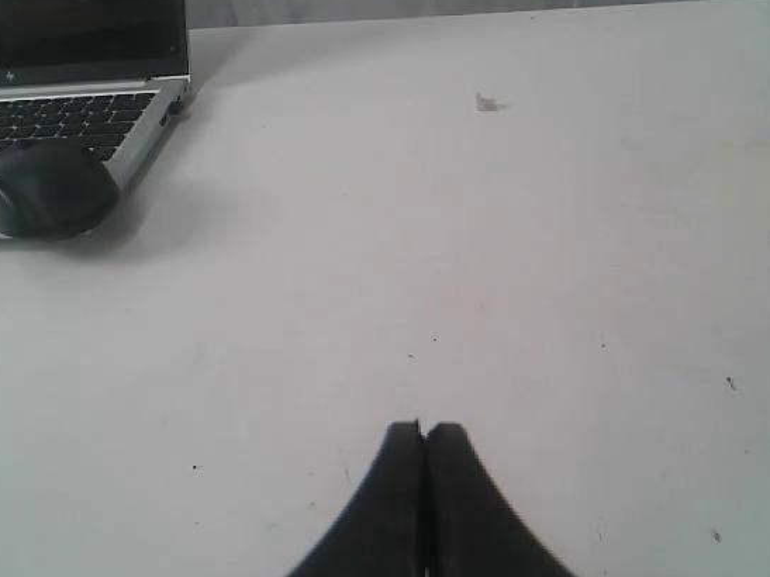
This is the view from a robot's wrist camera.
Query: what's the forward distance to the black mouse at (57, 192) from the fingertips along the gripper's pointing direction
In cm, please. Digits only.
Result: 26.6
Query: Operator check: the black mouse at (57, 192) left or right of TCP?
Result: left
